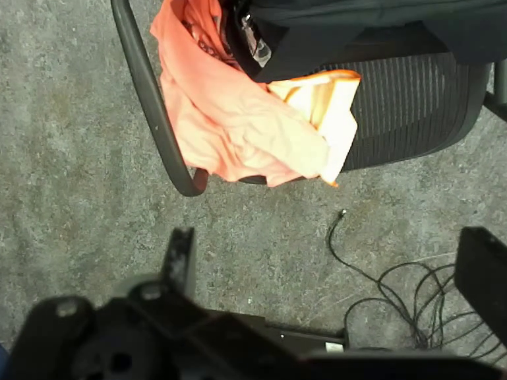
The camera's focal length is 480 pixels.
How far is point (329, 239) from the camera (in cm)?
166.9
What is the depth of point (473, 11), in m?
0.443
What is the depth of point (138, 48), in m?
0.642
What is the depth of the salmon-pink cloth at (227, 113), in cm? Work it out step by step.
True size: about 39.4 cm
Opposite edges: (155, 18), (280, 183)
Size in the image = sqrt((280 - 155)^2 + (183 - 18)^2) = 207 px
Depth = focal length * true size / size in the image = 480 * 39.4 / 207 = 91.4 cm
